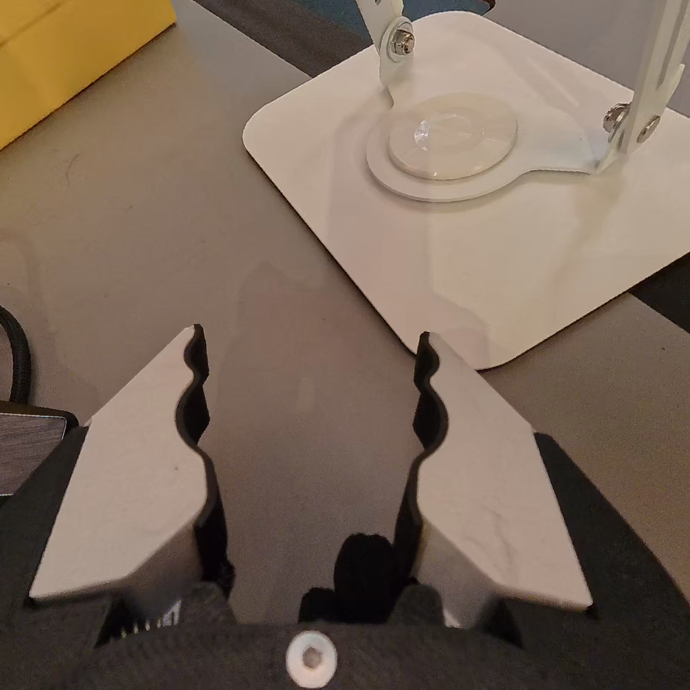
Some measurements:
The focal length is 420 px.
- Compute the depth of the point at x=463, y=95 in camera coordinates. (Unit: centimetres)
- Somewhere near 23.8cm.
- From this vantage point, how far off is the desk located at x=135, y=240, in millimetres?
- Depth: 245mm.
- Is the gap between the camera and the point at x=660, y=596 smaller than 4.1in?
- yes
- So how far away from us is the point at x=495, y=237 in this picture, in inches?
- 7.8in, roughly.
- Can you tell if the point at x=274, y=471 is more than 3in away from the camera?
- yes
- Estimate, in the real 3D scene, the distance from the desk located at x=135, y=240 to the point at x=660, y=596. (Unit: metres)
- 0.269m
